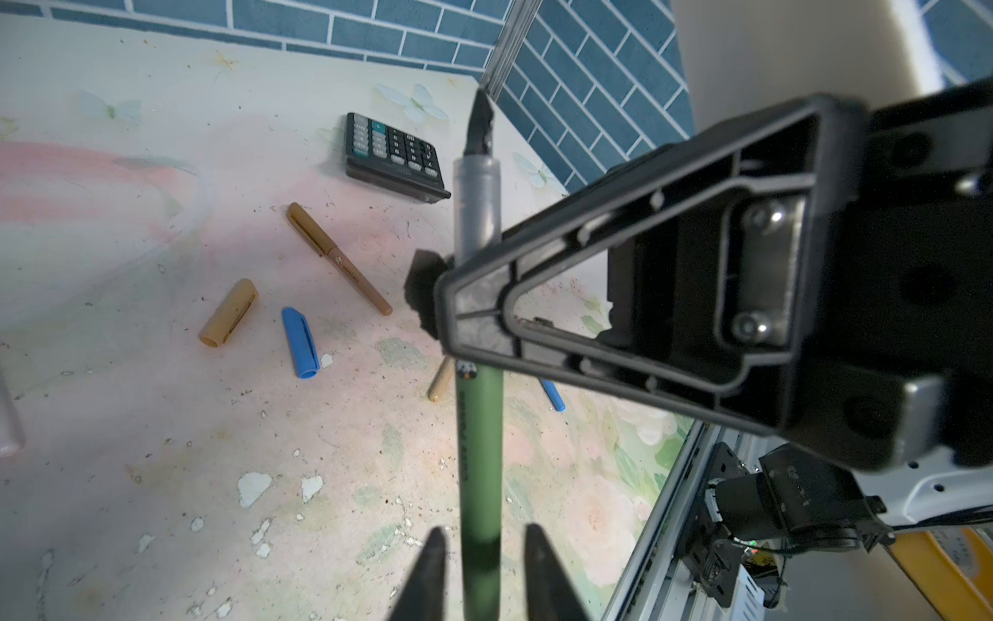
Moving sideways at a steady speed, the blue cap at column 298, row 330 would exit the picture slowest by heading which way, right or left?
right
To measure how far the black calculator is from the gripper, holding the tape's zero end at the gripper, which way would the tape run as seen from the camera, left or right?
left
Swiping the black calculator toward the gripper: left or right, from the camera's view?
right
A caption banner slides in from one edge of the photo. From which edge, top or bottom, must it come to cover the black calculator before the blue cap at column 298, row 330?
top
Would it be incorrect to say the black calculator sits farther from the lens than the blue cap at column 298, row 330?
no
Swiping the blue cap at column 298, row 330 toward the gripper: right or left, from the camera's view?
right
